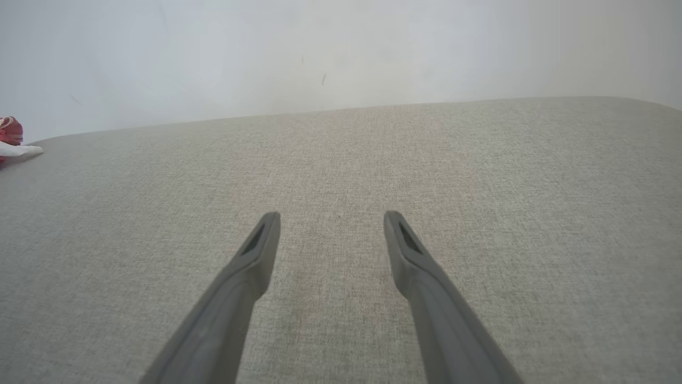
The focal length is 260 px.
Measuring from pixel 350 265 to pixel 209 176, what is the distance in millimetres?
145

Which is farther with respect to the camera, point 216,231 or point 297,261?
point 216,231

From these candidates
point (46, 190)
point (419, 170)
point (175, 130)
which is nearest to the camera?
point (419, 170)

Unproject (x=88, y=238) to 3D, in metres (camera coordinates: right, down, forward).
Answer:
(-0.173, 0.033, 0.173)

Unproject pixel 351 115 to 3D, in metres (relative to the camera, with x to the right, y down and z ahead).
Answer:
(0.013, -0.084, 0.292)

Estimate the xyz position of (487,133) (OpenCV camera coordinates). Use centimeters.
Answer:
(12.6, -4.9, 22.1)

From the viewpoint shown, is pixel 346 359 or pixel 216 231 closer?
pixel 346 359

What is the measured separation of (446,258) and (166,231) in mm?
171

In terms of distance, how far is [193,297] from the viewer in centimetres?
13.0

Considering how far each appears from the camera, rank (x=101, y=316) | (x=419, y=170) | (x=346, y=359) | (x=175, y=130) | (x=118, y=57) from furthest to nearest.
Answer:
1. (x=118, y=57)
2. (x=175, y=130)
3. (x=419, y=170)
4. (x=101, y=316)
5. (x=346, y=359)

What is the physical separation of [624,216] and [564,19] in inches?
14.14

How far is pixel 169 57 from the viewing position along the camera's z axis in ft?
1.474

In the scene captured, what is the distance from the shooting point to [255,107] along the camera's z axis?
488 mm

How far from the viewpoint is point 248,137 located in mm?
269

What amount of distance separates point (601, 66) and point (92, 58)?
864 mm

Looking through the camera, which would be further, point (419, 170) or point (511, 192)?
point (419, 170)

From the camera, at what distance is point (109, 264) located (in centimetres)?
15.3

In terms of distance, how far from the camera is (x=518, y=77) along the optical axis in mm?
398

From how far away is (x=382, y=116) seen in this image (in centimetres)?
27.9

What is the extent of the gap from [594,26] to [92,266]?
60.8cm

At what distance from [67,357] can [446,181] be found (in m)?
0.228

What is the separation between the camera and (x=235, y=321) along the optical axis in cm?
6.4

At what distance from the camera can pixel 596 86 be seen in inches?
15.30
